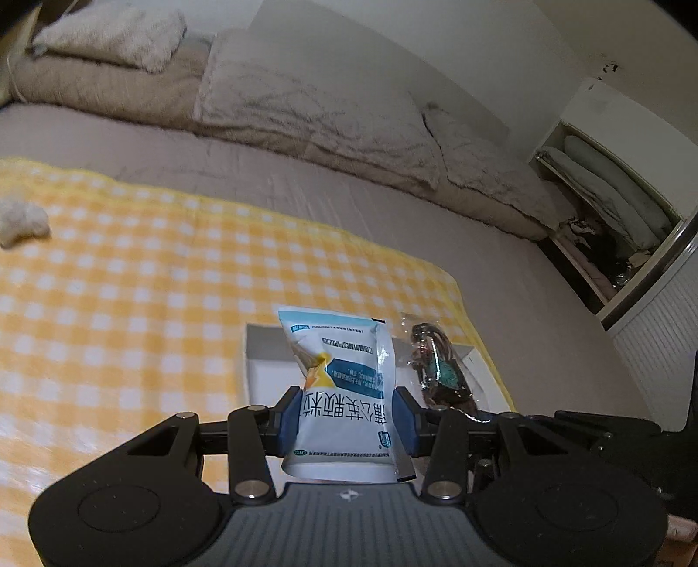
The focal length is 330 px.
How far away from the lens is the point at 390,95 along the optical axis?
2.693 ft

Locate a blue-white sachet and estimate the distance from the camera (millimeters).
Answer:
(345,384), 140 millimeters

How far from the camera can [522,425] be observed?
86 millimetres

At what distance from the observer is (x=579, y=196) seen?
1211mm

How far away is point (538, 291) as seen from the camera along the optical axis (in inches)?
34.81

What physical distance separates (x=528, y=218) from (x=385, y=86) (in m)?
0.75

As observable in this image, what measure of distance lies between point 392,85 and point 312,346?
1.07 m

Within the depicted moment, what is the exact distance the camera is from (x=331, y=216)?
0.57 metres

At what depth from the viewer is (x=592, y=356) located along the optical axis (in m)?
0.78

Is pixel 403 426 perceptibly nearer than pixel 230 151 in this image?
Yes

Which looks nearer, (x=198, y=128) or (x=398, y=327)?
(x=398, y=327)

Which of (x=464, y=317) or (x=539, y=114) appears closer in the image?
(x=464, y=317)

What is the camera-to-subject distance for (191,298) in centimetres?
31.3

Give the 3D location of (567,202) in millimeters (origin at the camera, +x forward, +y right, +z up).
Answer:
(1285, 1095, 582)

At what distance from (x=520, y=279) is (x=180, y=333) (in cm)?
89.2

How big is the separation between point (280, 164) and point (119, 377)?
558 millimetres

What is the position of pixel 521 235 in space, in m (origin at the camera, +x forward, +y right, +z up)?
(1.169, 0.710, 0.342)

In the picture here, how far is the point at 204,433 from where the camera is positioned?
0.09m
